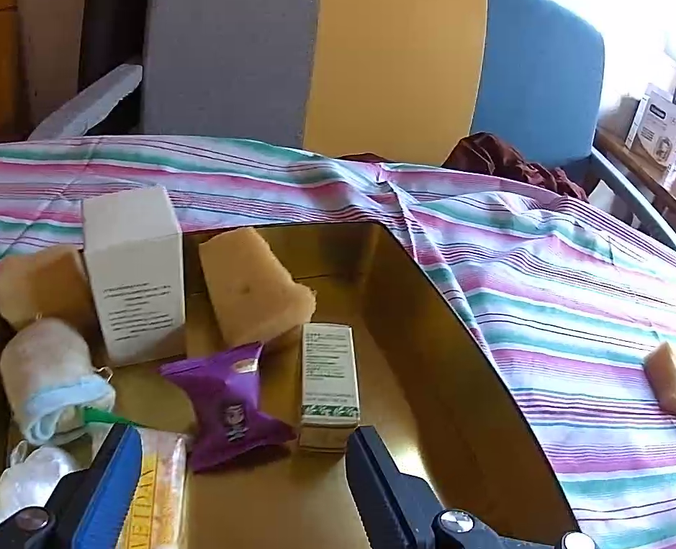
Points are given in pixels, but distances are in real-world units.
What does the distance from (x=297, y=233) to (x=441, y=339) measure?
0.407 ft

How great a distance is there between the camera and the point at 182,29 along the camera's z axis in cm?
83.2

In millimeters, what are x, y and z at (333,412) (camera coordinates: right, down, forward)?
(-1, 70, 220)

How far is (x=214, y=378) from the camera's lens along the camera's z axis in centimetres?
21.2

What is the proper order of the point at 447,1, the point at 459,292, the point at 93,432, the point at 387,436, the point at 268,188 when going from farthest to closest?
the point at 447,1 → the point at 268,188 → the point at 459,292 → the point at 387,436 → the point at 93,432

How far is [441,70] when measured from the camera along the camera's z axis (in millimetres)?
910

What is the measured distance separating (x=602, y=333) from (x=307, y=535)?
1.173ft

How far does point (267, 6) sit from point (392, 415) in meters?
0.890

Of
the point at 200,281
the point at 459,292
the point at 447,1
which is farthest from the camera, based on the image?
the point at 447,1

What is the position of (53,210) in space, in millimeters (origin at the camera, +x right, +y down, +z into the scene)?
(-272, -69, 364)

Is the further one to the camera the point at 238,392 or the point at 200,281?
the point at 200,281

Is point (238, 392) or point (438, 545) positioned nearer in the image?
point (438, 545)

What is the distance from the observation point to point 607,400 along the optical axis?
32.1 cm

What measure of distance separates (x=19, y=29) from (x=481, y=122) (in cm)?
131.6

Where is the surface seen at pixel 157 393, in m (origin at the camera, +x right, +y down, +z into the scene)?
(-0.107, 0.071, 0.241)

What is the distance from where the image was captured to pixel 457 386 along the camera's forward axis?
0.265 meters

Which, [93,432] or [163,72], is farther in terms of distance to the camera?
[163,72]

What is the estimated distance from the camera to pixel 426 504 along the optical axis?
8.3cm

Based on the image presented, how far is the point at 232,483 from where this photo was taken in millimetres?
210

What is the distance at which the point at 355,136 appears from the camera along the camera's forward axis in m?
0.974

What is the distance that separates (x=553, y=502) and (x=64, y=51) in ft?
4.813

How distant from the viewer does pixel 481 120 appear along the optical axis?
969 mm

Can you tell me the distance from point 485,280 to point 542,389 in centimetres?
12.1
